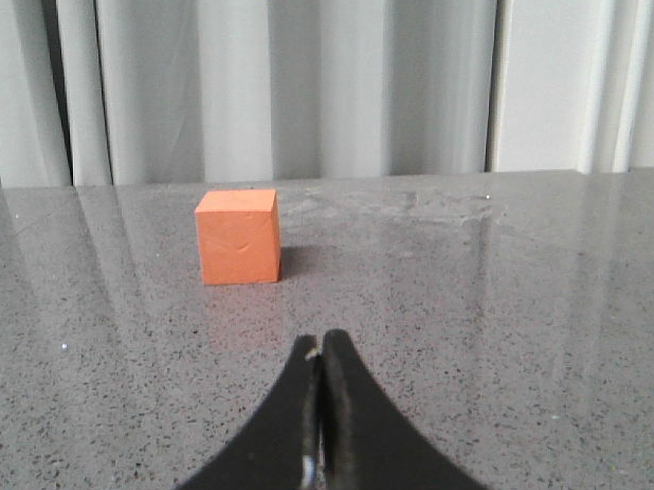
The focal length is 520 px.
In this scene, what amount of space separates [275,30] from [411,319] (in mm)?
464

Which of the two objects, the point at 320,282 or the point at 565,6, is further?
the point at 565,6

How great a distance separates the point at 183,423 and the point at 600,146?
0.658 m

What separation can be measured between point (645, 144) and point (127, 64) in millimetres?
698

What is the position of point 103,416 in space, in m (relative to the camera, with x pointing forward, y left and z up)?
(0.273, 0.116, -0.089)

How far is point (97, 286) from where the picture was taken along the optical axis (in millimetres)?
423

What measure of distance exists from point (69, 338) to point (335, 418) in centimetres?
31.8

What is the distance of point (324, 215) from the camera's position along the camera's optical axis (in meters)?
0.583

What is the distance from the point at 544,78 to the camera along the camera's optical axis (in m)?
0.684

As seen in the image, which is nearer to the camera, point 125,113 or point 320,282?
point 320,282

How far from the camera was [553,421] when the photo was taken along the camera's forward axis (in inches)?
10.28

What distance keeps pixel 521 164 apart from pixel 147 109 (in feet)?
1.708

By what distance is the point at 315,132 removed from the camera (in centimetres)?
72.2

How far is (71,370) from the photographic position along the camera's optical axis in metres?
0.312

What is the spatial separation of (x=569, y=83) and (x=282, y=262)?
0.481 m

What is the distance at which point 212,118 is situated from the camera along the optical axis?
0.712 metres

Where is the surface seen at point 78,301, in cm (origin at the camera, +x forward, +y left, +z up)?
(39.9, 18.9, -4.3)

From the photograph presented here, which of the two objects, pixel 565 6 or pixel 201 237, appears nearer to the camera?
pixel 201 237

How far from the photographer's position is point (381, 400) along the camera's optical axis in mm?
85

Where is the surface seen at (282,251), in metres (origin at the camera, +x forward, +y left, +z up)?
(0.485, 0.042, -0.006)

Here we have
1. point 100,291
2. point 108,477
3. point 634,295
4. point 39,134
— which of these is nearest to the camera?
point 108,477

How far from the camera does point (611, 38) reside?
64.5cm

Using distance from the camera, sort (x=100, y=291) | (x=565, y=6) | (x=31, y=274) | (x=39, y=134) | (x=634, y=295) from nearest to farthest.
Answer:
1. (x=634, y=295)
2. (x=100, y=291)
3. (x=31, y=274)
4. (x=565, y=6)
5. (x=39, y=134)
